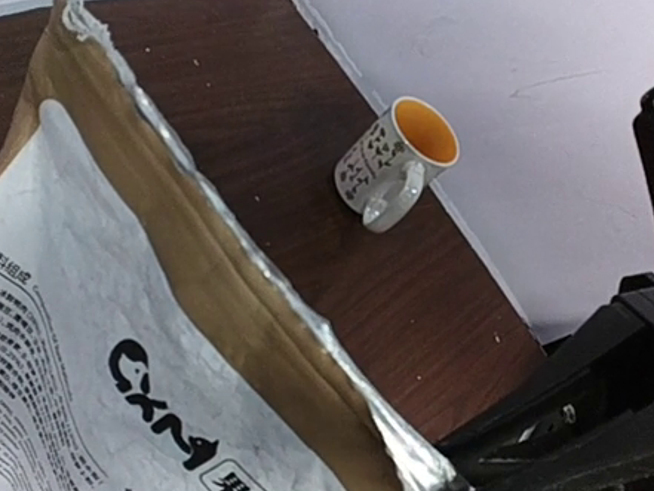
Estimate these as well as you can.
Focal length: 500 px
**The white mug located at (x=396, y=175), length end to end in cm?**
14.2

